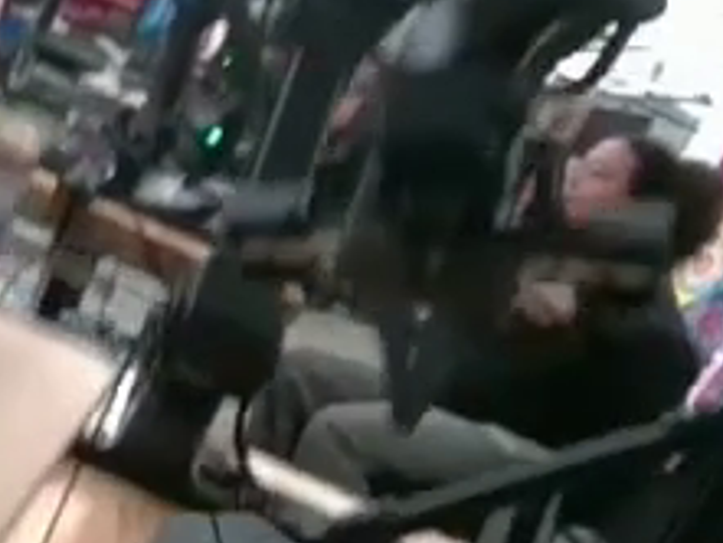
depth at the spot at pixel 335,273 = 47.0 centimetres.
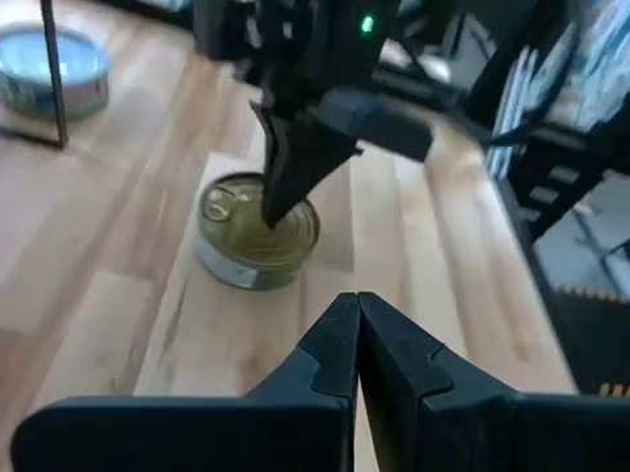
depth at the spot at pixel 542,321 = 35.9 centimetres.
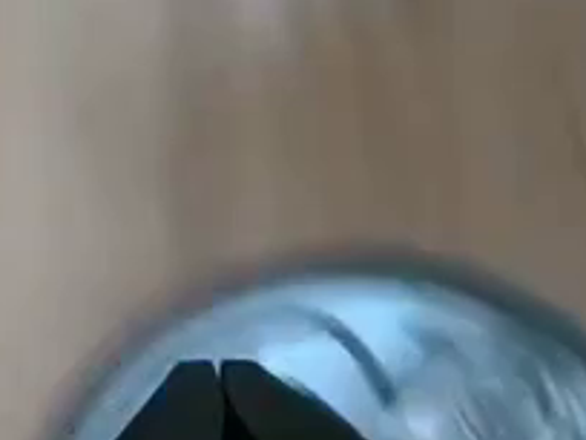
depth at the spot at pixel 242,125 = 16.4 centimetres.
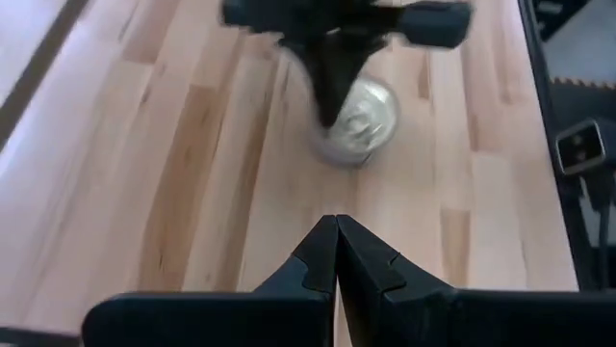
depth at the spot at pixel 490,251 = 29.0 centimetres.
